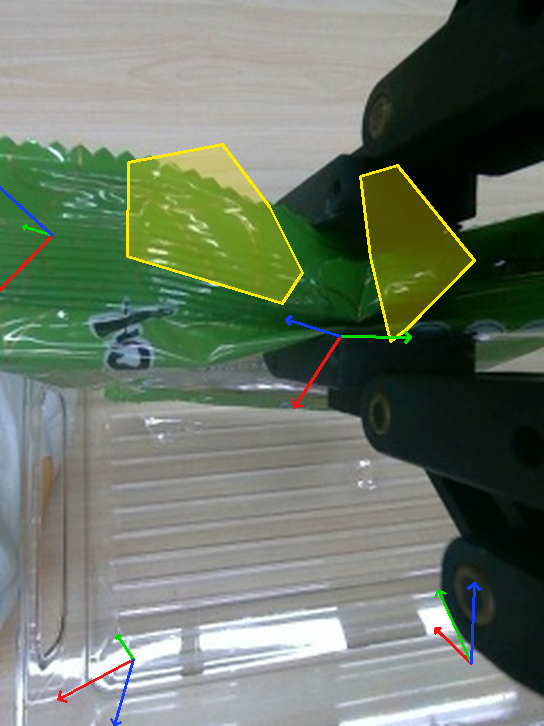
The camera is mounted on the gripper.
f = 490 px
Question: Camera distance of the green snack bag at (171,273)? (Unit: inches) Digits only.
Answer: 2.9

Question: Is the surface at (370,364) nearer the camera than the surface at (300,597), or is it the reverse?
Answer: surface at (370,364)

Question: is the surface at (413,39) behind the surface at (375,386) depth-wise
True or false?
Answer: true

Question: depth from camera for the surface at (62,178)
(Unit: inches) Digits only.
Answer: 2.7

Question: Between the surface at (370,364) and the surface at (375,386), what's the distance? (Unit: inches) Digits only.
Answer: 0.2

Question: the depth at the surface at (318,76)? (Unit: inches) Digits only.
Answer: 11.0

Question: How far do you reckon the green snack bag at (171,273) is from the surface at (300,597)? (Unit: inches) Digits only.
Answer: 7.5

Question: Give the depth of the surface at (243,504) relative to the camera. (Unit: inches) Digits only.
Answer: 8.9

